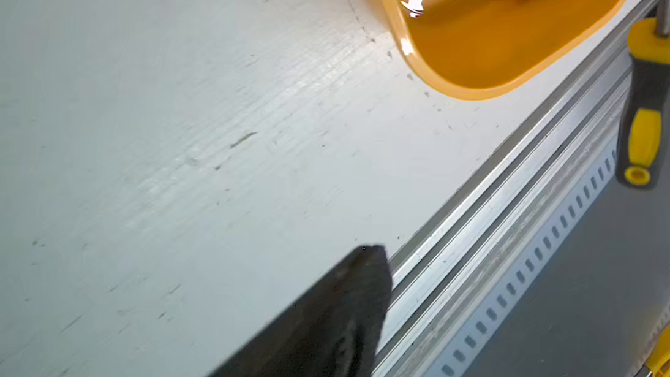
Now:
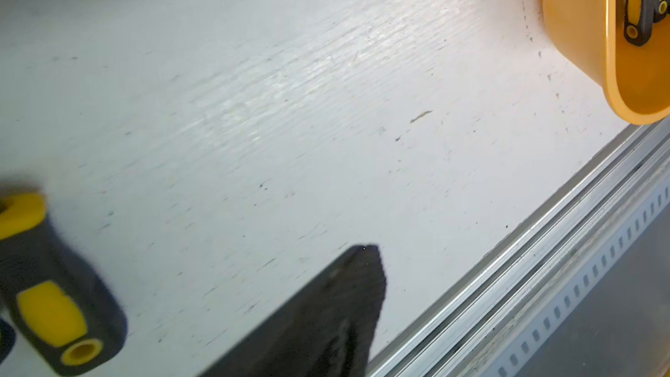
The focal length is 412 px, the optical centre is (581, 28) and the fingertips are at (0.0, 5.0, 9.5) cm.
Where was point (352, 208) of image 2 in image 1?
[176, 249]
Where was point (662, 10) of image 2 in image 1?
out of view
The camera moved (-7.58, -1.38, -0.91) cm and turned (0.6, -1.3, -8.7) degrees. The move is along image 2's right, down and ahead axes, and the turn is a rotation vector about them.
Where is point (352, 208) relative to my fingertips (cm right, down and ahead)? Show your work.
Same point in image 1: (176, 249)
Lens distortion: small
Without the rotation = (176, 249) rotated by (-0.6, 1.3, 8.7) degrees = (164, 187)
Shift in x = 164 - 352 = -188 px
Pixels from centre = 164 - 581 = -417 px
Depth = (focal length * move right - pixels from centre * move ahead) / shift = (412 * (-7.58) - (-417) * (-0.91)) / (-188) = (-3122.96 - 379.47) / (-188) = -3502.43 / (-188) = 18.6 cm
Right of the camera: about -10.4 cm
Down from the camera: about 7.6 cm
From the fingertips = (right, down, depth) - fingertips = (-10.4, 7.6, 18.6) - (0.0, 5.0, 9.5) = (-10.4, 2.6, 9.1) cm
Would the fingertips close on that exact spot? no
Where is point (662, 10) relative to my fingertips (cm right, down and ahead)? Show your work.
Same point in image 1: out of view, so can't triangulate
Depth by eye: about 27.4 cm
Right of the camera = (x - centre x) * depth / focal length = (662 - 581) * 27.4 / 412 = 5.4 cm
Down from the camera = (y - centre y) * depth / focal length = (10 - 28) * 27.4 / 412 = -1.2 cm
From the fingertips = (right, down, depth) - fingertips = (5.4, -1.2, 27.4) - (0.0, 5.0, 9.5) = (5.4, -6.2, 17.9) cm
Would the fingertips close on that exact spot? no
